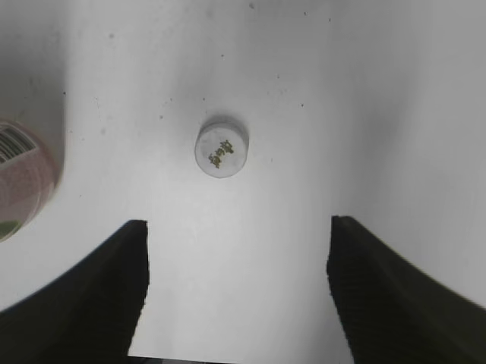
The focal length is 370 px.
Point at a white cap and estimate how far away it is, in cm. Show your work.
Pixel: (222, 144)
Endpoints: (221, 121), (221, 177)
Size in pixels = 177 - 121 = 56 px
True size ≈ 3.1 cm
Distance from the camera = focal length · true size / size in pixels = 370 · 3.1 / 56 = 20.5 cm
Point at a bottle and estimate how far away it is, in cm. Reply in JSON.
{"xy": [27, 166], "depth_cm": 18.8}
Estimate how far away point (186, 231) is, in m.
0.23
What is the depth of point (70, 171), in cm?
21.6
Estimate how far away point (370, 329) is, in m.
0.09
